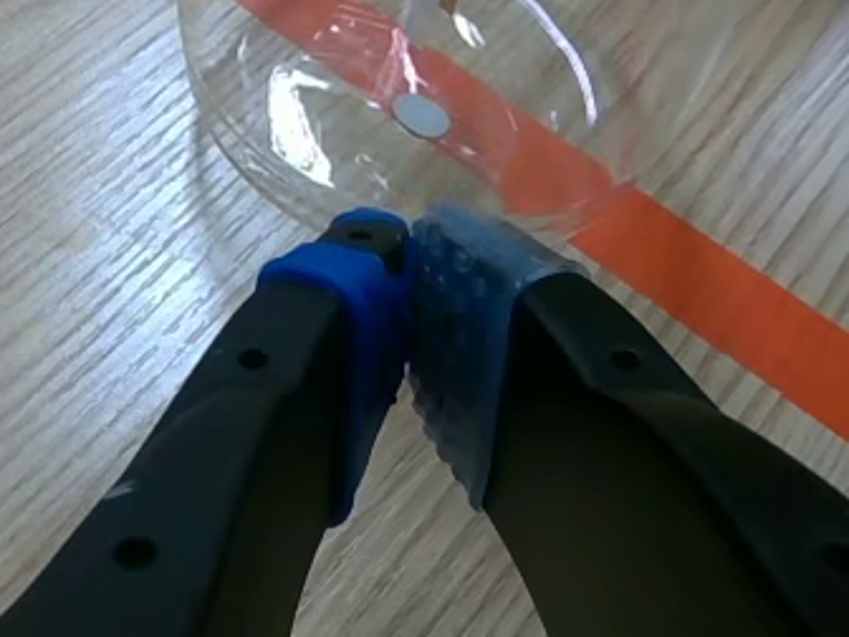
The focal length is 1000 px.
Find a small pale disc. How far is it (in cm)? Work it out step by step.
Pixel: (423, 117)
Endpoints: (399, 93), (442, 136)
Size in the image = √((442 − 399)² + (136 − 93)²) = 61 px
Real size ≈ 1.4 cm
Depth = focal length × real size / size in the image = 1000 × 1.4 / 61 = 23.0 cm
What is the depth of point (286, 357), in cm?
11.0
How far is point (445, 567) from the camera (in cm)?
15.3
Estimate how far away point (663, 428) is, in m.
0.09
